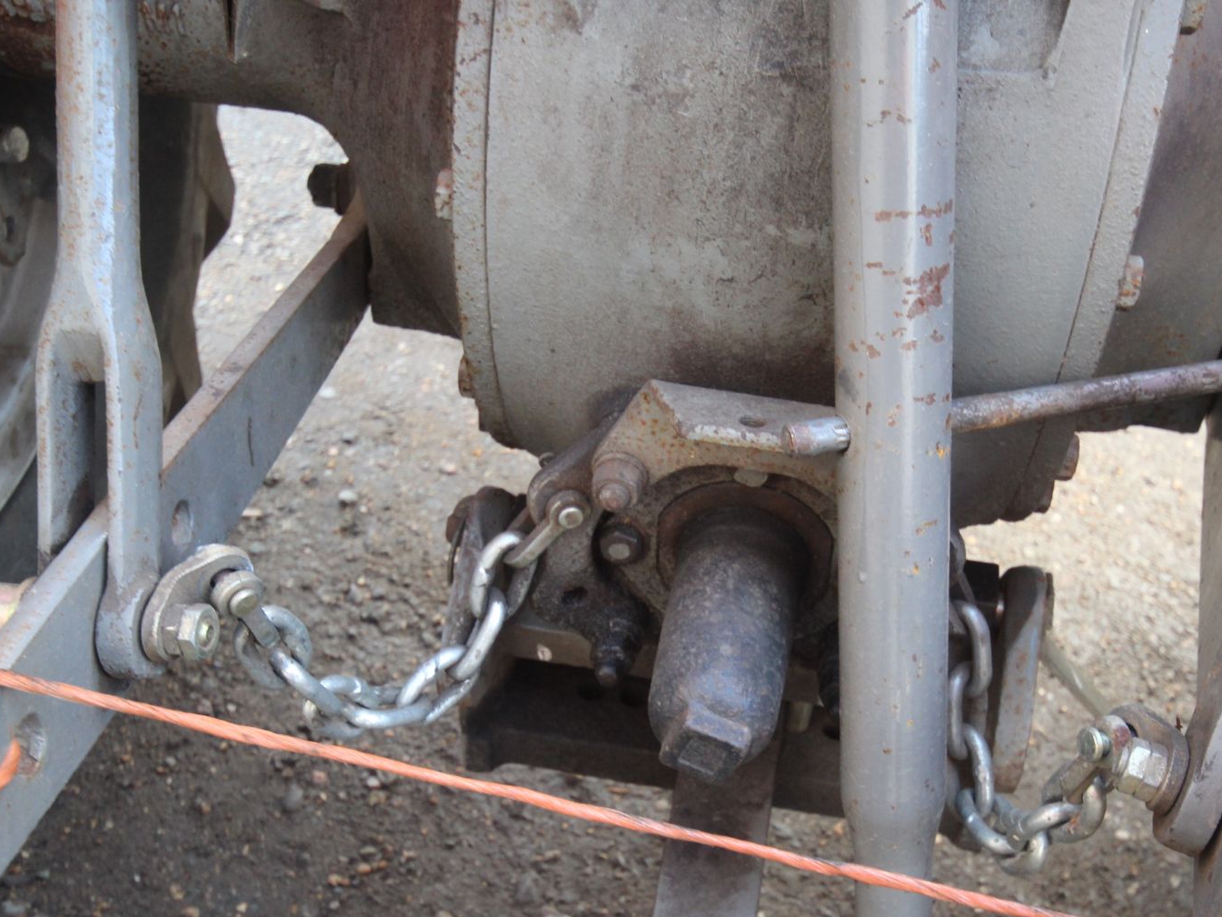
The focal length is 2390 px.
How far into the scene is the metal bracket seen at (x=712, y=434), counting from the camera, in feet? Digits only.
4.0

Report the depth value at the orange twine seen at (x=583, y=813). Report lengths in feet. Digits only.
4.0

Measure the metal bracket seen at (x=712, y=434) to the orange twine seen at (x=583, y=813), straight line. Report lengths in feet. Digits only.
0.7

